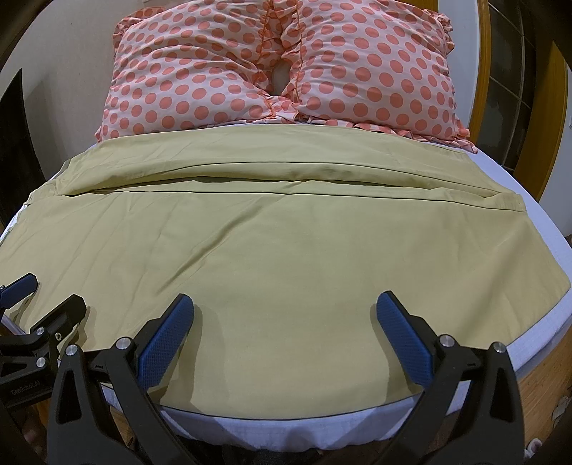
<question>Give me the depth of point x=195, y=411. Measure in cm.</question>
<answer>The depth is 7.2 cm.</answer>
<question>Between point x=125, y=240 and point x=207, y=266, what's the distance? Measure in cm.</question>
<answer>They're about 8.7 cm apart.</answer>
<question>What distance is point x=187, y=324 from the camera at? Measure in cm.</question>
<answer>It's about 9.9 cm away.</answer>
